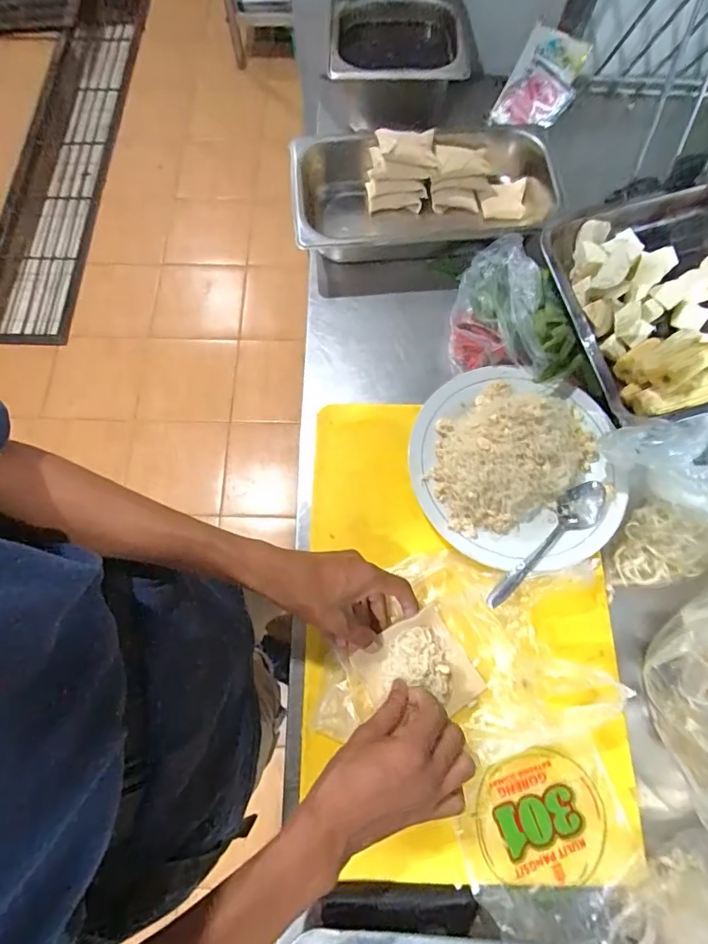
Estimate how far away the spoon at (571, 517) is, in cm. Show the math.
Edge pixels: (486, 602), (603, 485)
Real span across the view ≈ 16.2 cm
Span in pixels = √((603 - 486)² + (602 - 485)²) = 165 px
Focal length ≈ 470 px
Distance = focal length × real span / span in pixels = 470 × 16.2 / 165 = 46.1 cm
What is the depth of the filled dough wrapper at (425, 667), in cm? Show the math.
Edge pixels: (373, 708), (462, 648)
Real span across the view ≈ 9.9 cm
Span in pixels = √((462 - 373)² + (708 - 648)²) = 107 px
Distance = focal length × real span / span in pixels = 470 × 9.9 / 107 = 43.5 cm
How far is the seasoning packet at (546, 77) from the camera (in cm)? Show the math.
Edge pixels: (564, 33), (515, 126)
Real span across the view ≈ 14.2 cm
Span in pixels = √((564 - 515)² + (126 - 33)²) = 105 px
Distance = focal length × real span / span in pixels = 470 × 14.2 / 105 = 63.6 cm
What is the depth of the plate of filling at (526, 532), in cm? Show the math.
Edge pixels: (409, 477), (625, 477)
Real span across the view ≈ 21.8 cm
Span in pixels = 625 - 409 = 216 px
Distance = focal length × real span / span in pixels = 470 × 21.8 / 216 = 47.4 cm
